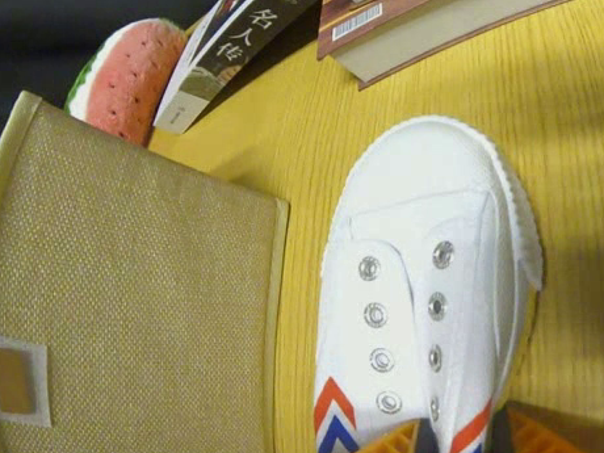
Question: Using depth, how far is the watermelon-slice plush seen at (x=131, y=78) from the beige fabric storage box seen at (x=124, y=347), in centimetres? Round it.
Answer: Straight line: 47 centimeters.

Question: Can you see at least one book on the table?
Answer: Yes, there is at least one book on the table.

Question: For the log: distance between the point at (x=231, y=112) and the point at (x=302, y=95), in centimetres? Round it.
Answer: Around 11 centimeters.

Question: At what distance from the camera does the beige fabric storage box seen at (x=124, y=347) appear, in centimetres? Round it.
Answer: About 18 centimeters from the camera.

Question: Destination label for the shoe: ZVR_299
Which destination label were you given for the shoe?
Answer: The destination label for the shoe is ZVR_299.

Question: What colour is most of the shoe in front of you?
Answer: Most of the shoe is white.

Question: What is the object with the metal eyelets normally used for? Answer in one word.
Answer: Walking

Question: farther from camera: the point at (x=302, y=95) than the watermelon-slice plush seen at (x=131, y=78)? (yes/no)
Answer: No

